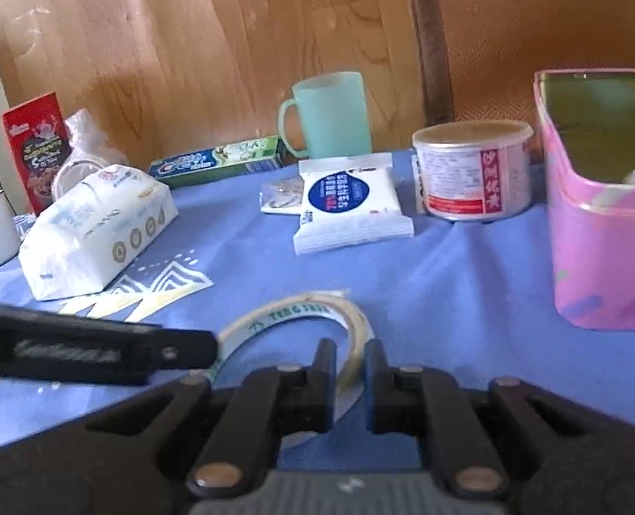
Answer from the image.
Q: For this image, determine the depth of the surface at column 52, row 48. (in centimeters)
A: 57.6
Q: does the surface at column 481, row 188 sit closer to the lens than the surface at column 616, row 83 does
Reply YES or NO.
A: YES
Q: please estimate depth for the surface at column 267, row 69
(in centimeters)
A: 55.1
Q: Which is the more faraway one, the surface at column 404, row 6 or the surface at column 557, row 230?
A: surface at column 404, row 6
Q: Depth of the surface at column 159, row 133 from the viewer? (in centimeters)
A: 62.6
